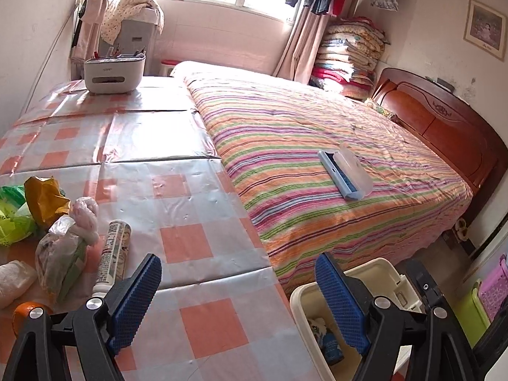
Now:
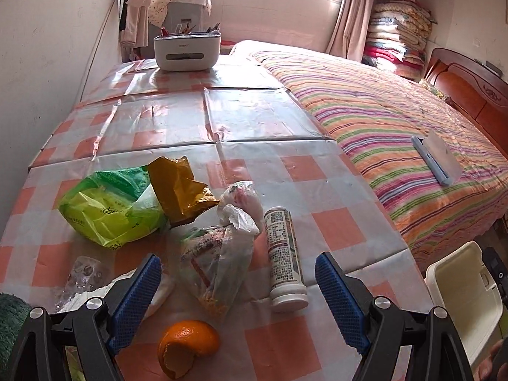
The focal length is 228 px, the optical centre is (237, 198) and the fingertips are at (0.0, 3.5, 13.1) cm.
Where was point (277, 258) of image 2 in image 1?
[101, 263]
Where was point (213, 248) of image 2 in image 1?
[48, 247]
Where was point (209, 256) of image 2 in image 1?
[45, 253]
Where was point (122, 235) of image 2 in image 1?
[7, 236]
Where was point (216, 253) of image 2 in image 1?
[48, 251]
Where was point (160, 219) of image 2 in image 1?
[31, 225]
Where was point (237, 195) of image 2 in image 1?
[74, 208]
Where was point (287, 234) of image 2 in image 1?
[114, 244]
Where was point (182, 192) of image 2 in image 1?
[47, 205]
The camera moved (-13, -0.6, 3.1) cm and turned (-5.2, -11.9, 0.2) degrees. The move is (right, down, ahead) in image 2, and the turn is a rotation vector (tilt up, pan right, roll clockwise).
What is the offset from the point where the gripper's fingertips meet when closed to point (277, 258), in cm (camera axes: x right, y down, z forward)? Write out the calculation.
Same point in image 1: (101, 263)
Lens distortion: too large to triangulate
Depth by eye ≈ 19.5 cm
Right of the camera ≈ 3.5 cm
Down from the camera ≈ 5.3 cm
Offset = (right, down, depth) − fingertips = (3.5, 5.3, 19.5) − (0.0, 3.5, 13.1) = (3.5, 1.8, 6.4) cm
Would closing now pinch that exact spot? no
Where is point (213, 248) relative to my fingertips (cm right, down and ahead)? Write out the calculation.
Same point in image 1: (48, 247)
Lens distortion: too large to triangulate
Depth by eye ≈ 16.9 cm
Right of the camera = (x − centre x) × depth / focal length = (213 − 237) × 16.9 / 228 = -1.8 cm
Down from the camera = (y − centre y) × depth / focal length = (248 − 198) × 16.9 / 228 = 3.7 cm
Offset = (right, down, depth) − fingertips = (-1.8, 3.7, 16.9) − (0.0, 3.5, 13.1) = (-1.8, 0.2, 3.8) cm
Would closing now pinch that exact spot? no
